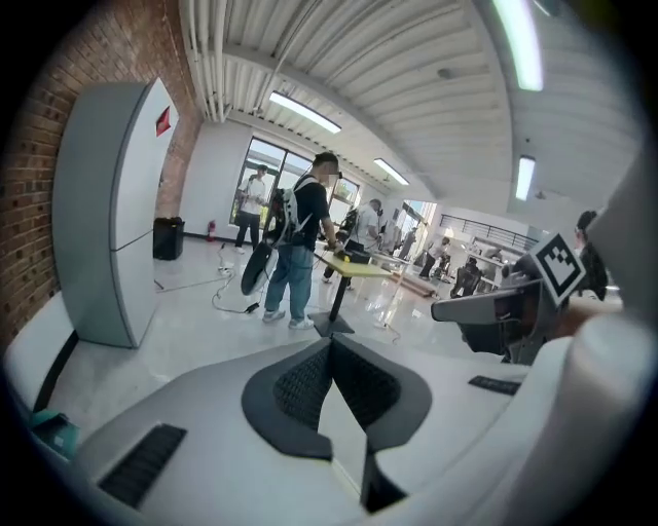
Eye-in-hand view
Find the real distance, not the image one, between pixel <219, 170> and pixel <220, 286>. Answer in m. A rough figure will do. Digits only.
2.6
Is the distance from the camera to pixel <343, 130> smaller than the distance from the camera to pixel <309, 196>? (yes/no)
No.
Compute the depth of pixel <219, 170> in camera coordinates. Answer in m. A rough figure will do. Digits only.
2.5
